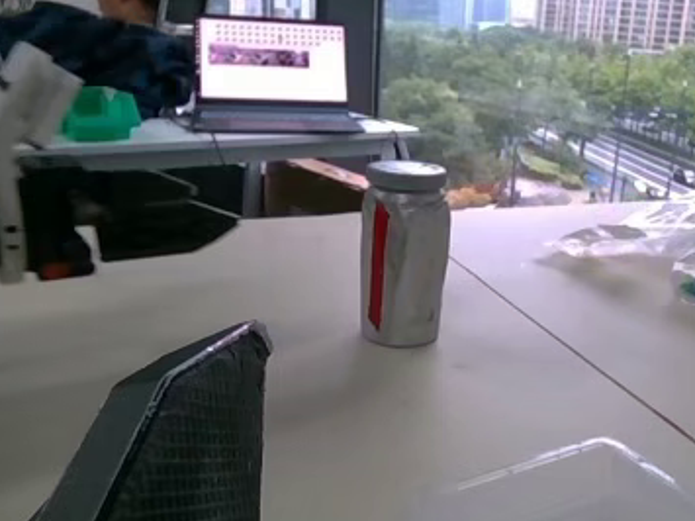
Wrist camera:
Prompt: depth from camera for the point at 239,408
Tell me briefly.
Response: Along the camera's viewing axis, the point at 239,408 is 3.7 in out.

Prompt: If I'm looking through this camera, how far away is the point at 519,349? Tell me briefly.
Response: Measured from the camera, the point at 519,349 is 19.3 in away.

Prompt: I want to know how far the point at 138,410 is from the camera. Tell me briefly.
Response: The point at 138,410 is at a depth of 3.0 in.

